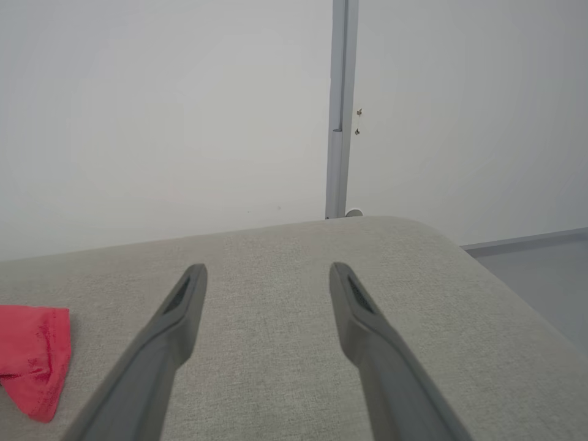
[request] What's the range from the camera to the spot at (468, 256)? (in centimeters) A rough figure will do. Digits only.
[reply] 42
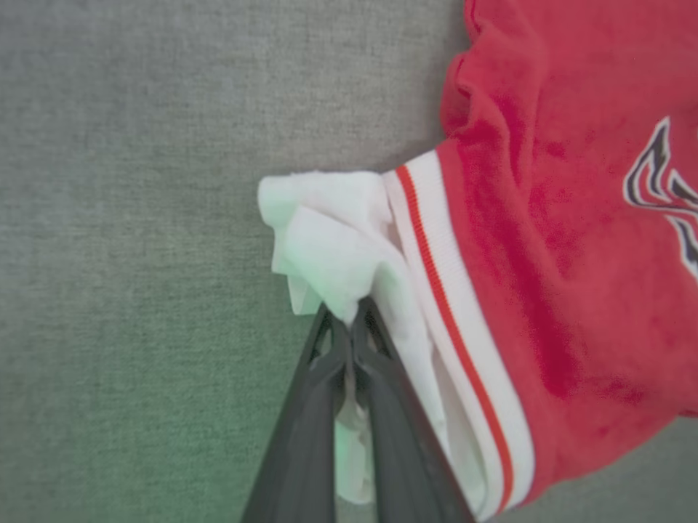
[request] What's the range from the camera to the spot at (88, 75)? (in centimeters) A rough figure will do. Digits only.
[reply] 10
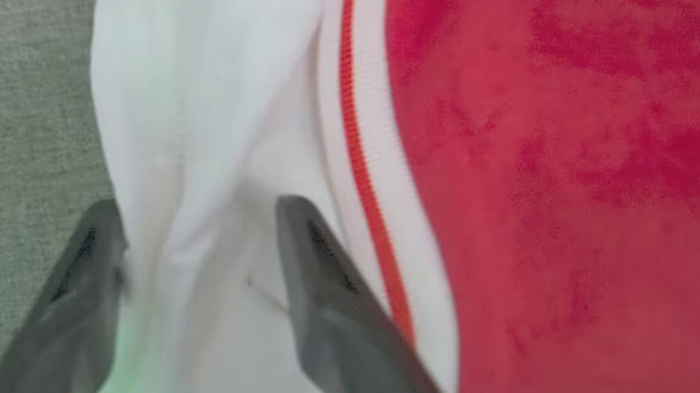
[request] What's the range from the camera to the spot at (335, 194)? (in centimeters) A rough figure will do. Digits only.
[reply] 13
